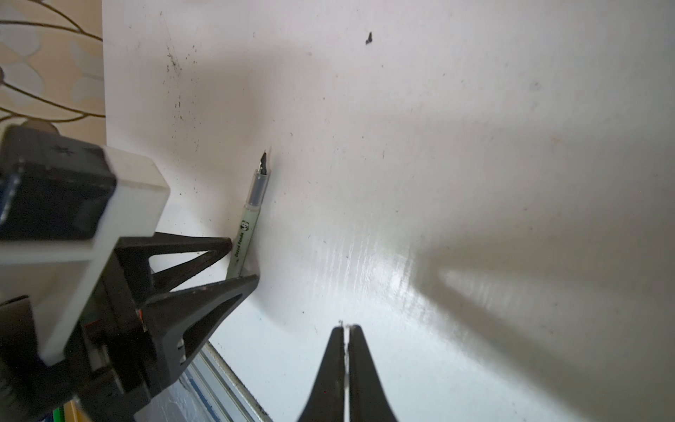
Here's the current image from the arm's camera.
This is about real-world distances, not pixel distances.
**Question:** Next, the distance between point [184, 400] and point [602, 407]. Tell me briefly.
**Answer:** The straight-line distance between point [184, 400] and point [602, 407] is 40.5 cm.

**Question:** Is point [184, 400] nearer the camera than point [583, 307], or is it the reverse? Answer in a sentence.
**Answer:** Of point [184, 400] and point [583, 307], nearest the camera position is point [583, 307].

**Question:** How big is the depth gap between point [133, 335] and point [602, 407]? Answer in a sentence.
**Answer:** The difference in camera distance, point [133, 335] minus point [602, 407], is 4.5 cm.

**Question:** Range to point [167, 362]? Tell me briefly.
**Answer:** In camera coordinates, point [167, 362] has a depth of 13.7 cm.

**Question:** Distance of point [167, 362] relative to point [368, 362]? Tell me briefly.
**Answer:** distance from point [368, 362] to point [167, 362] is roughly 13.7 cm

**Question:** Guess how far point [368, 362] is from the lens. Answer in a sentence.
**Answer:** As far as I can tell, point [368, 362] is 6.9 cm from the camera.

